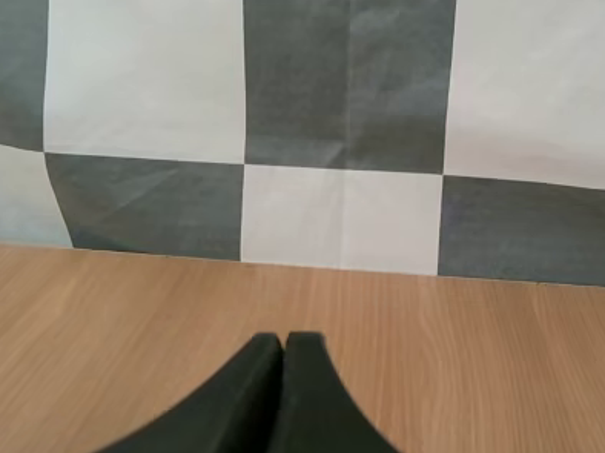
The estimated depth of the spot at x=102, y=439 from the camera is 33 centimeters.
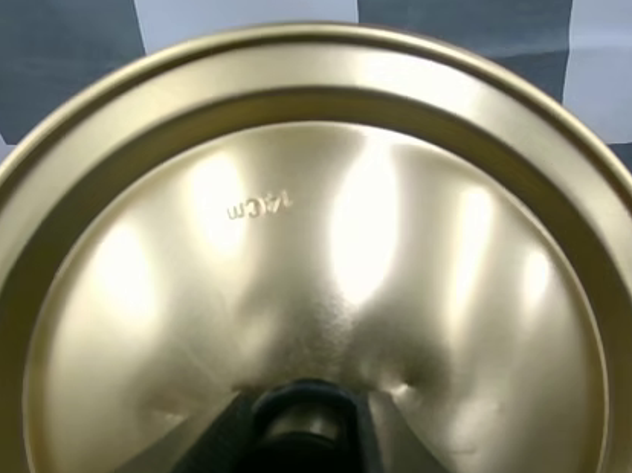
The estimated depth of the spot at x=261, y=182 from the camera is 15 centimeters.
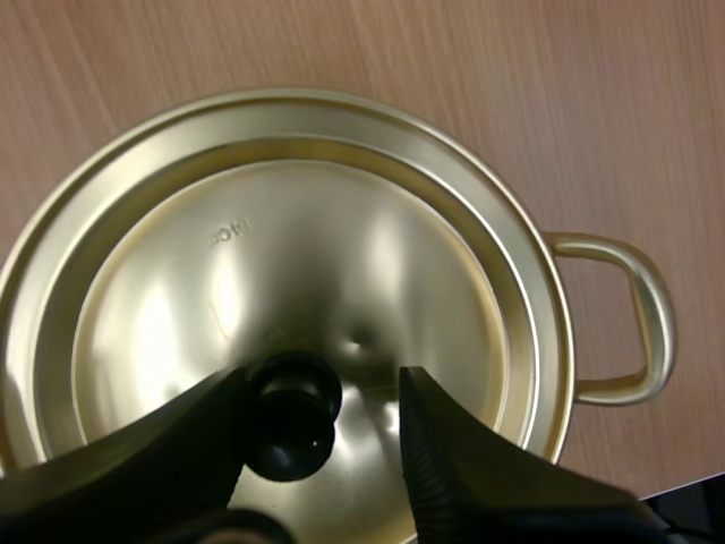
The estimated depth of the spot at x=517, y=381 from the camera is 14 centimeters.
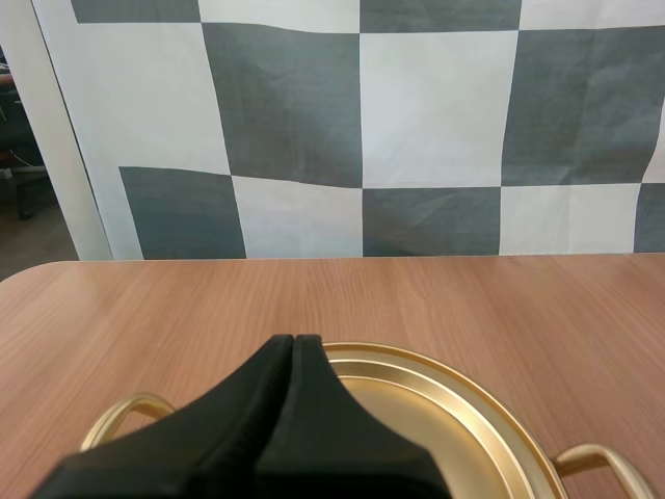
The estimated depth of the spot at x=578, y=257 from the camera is 46 centimeters.
